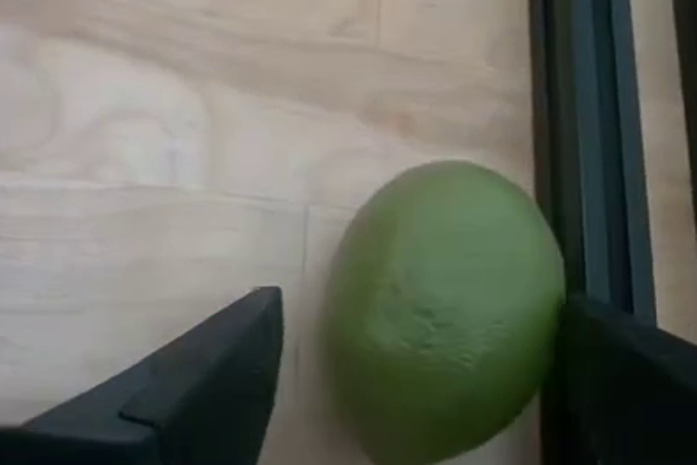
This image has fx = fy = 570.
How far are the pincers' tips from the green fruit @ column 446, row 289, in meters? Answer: Roughly 0.009 meters
